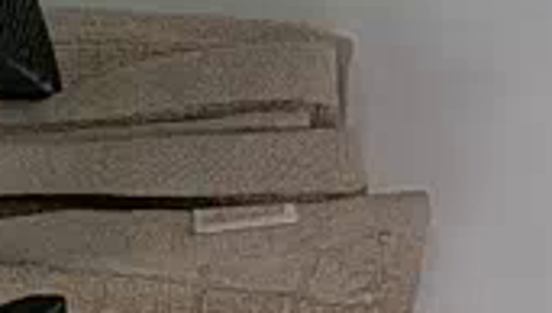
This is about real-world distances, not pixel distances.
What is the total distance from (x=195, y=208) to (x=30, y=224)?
1.87 inches

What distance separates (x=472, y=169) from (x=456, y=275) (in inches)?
1.56

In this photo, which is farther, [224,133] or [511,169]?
[511,169]

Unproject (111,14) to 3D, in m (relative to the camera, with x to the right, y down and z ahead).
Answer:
(-0.049, -0.043, 0.217)

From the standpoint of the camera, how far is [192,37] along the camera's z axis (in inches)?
8.36

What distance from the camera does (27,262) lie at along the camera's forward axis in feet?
0.675

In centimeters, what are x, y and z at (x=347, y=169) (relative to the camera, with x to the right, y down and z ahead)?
(2.1, 0.4, 20.6)

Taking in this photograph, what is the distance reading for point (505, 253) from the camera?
24.9 centimetres

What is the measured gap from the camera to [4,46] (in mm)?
177

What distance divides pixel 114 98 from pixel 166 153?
0.074 feet

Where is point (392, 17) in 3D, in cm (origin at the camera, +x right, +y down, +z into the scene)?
(3.8, -4.5, 23.2)

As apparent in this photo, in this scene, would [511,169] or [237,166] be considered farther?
[511,169]

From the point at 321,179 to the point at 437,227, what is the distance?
63 mm

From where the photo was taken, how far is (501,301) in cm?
25.2

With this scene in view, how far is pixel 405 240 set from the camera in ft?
0.683

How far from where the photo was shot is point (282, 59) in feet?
0.678

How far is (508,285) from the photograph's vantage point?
0.251 meters

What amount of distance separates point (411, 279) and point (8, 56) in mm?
129

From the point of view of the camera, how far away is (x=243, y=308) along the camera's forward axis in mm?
211
